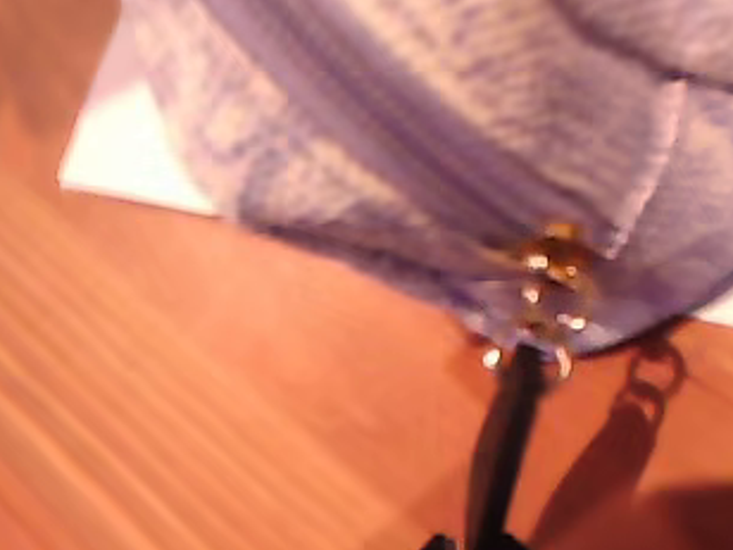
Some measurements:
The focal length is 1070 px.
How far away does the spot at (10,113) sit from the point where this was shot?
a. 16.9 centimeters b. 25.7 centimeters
b
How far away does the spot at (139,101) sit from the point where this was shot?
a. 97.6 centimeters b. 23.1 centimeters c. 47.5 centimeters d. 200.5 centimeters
b
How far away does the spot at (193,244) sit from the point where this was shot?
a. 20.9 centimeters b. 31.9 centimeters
a
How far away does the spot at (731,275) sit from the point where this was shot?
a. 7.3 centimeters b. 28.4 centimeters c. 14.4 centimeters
c
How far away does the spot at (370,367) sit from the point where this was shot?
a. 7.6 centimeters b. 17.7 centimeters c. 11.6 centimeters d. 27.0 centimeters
b
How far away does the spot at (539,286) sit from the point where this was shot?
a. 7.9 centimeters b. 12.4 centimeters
b
